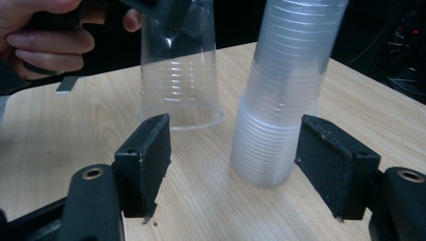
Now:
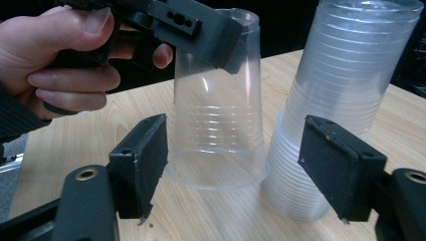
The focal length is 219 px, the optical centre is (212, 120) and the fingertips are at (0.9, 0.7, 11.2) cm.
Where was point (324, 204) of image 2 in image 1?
[282, 171]
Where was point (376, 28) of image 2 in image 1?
[315, 11]
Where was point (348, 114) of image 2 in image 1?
[298, 87]
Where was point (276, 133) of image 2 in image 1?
[241, 109]
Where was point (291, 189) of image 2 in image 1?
[255, 159]
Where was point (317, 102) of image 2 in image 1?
[272, 78]
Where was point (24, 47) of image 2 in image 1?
[2, 8]
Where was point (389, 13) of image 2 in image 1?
out of view
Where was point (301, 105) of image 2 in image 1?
[259, 81]
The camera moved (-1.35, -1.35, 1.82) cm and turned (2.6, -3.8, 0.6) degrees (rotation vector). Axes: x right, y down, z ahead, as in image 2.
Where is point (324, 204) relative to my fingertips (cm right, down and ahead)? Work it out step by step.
Match in image 1: (282, 171)
Lens distortion: small
With the camera's turn undone = (282, 171) rotated by (-2.6, 3.8, -0.6) degrees = (300, 182)
Parallax in x = 300 - 324 = -24 px
Pixels from centre = 300 - 212 = 88 px
Depth = (focal length · move right - pixels from centre · move ahead) / parallax = (219 · (-1.35) - 88 · 1.82) / (-24) = (-295.65 - 160.16) / (-24) = -455.81 / (-24) = 19.0 cm
Right of the camera = (x - centre x) · depth / focal length = (324 - 212) · 19.0 / 219 = 9.7 cm
Down from the camera = (y - centre y) · depth / focal length = (204 - 120) · 19.0 / 219 = 7.3 cm
Offset = (right, down, depth) - fingertips = (9.7, 7.3, 19.0) - (0.9, 0.7, 11.2) = (8.8, 6.6, 7.8) cm
Is that point where the fingertips would close? no
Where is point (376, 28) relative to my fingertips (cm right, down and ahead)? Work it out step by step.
Match in image 1: (315, 11)
Lens distortion: small
With the camera's turn undone = (315, 11) rotated by (-2.6, 3.8, -0.6) degrees = (330, 19)
Parallax in x = 330 - 376 = -46 px
Pixels from centre = 330 - 212 = 118 px
Depth = (focal length · move right - pixels from centre · move ahead) / parallax = (219 · (-1.35) - 118 · 1.82) / (-46) = (-295.65 - 214.76) / (-46) = -510.41 / (-46) = 11.1 cm
Right of the camera = (x - centre x) · depth / focal length = (376 - 212) · 11.1 / 219 = 8.3 cm
Down from the camera = (y - centre y) · depth / focal length = (28 - 120) · 11.1 / 219 = -4.7 cm
Offset = (right, down, depth) - fingertips = (8.3, -4.7, 11.1) - (0.9, 0.7, 11.2) = (7.4, -5.4, -0.1) cm
Is that point where the fingertips would close? no
